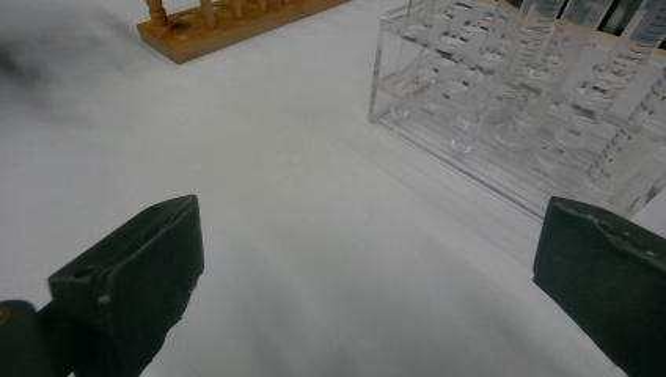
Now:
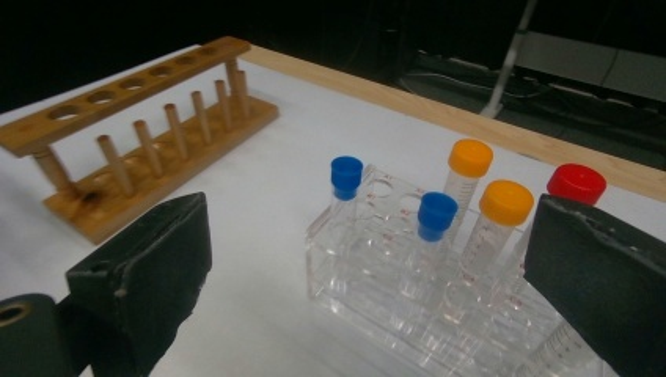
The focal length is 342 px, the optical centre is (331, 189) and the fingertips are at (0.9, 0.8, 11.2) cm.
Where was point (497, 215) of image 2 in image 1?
out of view
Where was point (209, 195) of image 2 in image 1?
[283, 44]
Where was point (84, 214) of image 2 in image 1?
[170, 36]
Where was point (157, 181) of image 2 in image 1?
[236, 22]
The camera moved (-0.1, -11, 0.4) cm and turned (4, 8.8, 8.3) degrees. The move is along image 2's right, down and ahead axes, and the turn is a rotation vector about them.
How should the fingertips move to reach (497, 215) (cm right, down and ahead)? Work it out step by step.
In image 1: out of view, so can't triangulate
Depth: about 15.2 cm
Right of the camera = (x - centre x) * depth / focal length = (497 - 331) * 15.2 / 342 = 7.4 cm
Down from the camera = (y - centre y) * depth / focal length = (215 - 189) * 15.2 / 342 = 1.2 cm
From the fingertips = (right, down, depth) - fingertips = (7.4, 1.2, 15.2) - (0.9, 0.8, 11.2) = (6.5, 0.4, 4.0) cm
Would closing now pinch that exact spot? no
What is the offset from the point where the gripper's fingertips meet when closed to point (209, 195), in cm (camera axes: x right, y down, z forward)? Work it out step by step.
In image 1: (283, 44)
Lens distortion: small
Without the rotation = (283, 44) rotated by (-4, -8.8, -8.3) degrees = (211, 79)
Parallax in y = 79 - 195 = -116 px
Pixels from centre = 79 - 189 = -110 px
Depth = (focal length * move down - pixels from centre * move ahead) / parallax = (342 * (-11) - (-110) * 0.4) / (-116) = (-3762 - (-44)) / (-116) = -3718 / (-116) = 32.1 cm
Right of the camera = (x - centre x) * depth / focal length = (209 - 331) * 32.1 / 342 = -11.5 cm
Down from the camera = (y - centre y) * depth / focal length = (195 - 189) * 32.1 / 342 = 0.6 cm
From the fingertips = (right, down, depth) - fingertips = (-11.5, 0.6, 32.1) - (0.9, 0.8, 11.2) = (-12.4, -0.2, 20.9) cm
Would closing now pinch that exact spot? no
